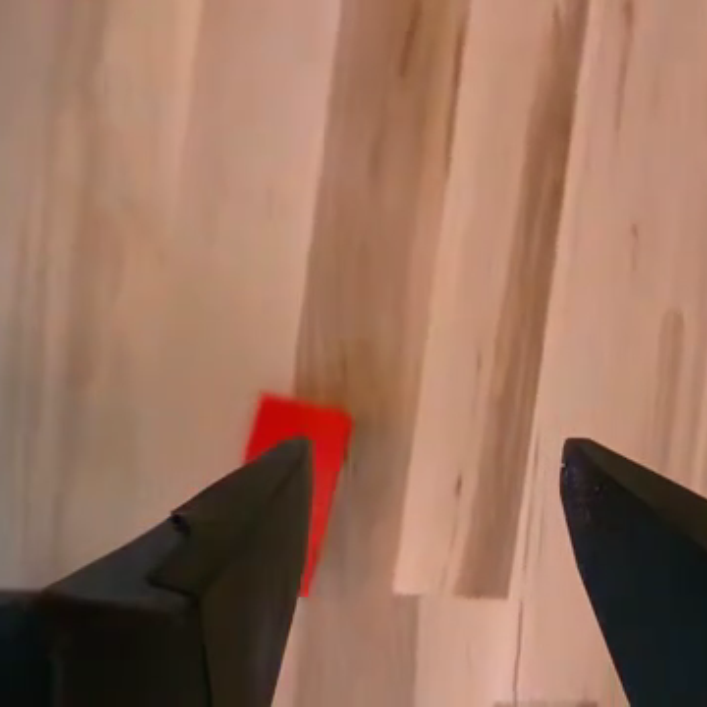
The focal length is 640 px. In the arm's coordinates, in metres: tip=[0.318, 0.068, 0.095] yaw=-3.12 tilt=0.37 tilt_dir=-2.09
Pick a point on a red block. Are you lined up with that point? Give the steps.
Red block: at (289, 419)
Going straight down, the gripper lands at: (359, 406)
Error right in the picture ≈ -0.023 m
Error up in the picture ≈ -0.002 m
Picture right, in the arm's axes = (cos(yaw), sin(yaw)) = (cos(-3.12), sin(-3.12)) = (-1.000, -0.022)
Picture up, in the arm's axes = (-sin(yaw), cos(yaw)) = (0.022, -1.000)
Move = error right × picture right + error up × picture up = -0.023 × (-1.000, -0.022) + (-0.002) × (0.022, -1.000) = (0.023, 0.003) m
Target = tip + move = (0.318, 0.068) + (0.023, 0.003) = (0.341, 0.071) m
Length of the move = √(0.023² + 0.003²) = 0.023 m
Lined up (within 0.02 m)? 0.023 ≥ 0.02, so no
